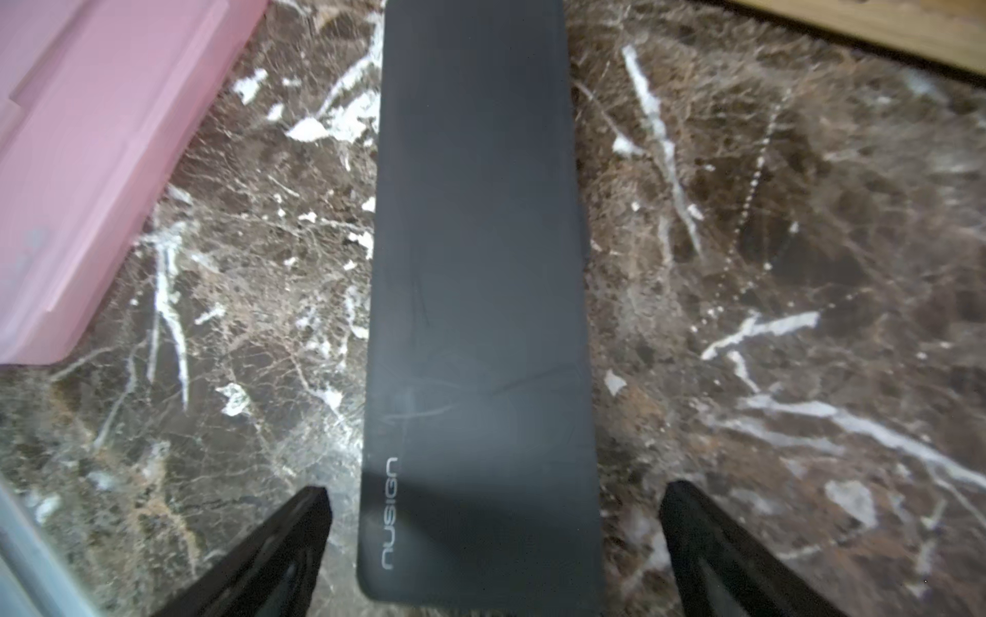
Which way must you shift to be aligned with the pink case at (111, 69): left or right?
It's left for the pink case.

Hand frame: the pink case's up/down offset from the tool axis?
Should be 4.3 inches up.

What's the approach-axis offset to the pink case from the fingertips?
5.2 inches from the fingertips.

